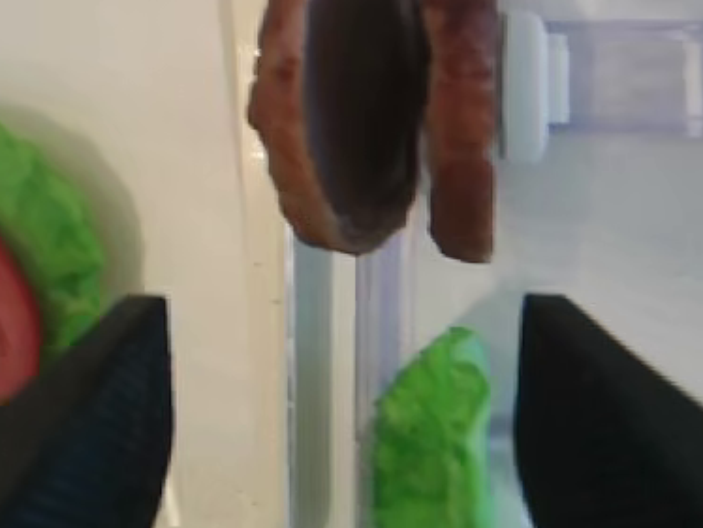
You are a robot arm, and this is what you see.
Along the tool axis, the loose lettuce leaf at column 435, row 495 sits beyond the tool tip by 0.124 meters.
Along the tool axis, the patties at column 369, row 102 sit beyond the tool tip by 0.117 meters.
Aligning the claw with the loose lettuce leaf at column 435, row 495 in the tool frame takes 0.029 meters right and 0.132 meters down.
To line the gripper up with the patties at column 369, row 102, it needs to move 0.007 meters right.
